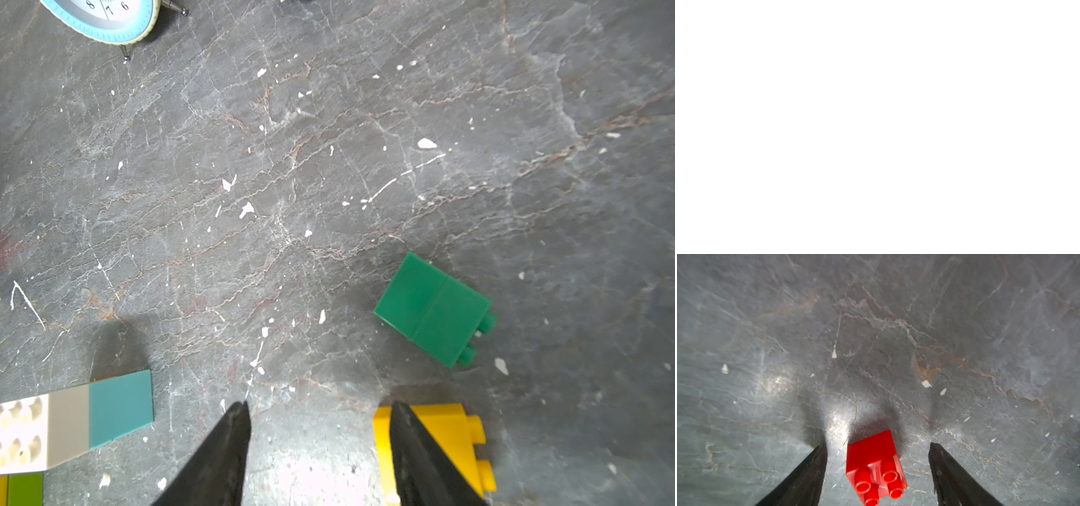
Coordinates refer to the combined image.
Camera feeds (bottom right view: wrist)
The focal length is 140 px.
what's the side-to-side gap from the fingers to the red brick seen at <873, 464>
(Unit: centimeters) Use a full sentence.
Compared with the fingertips, the red brick seen at <873, 464> sits off to the side by 0.3 cm to the left.
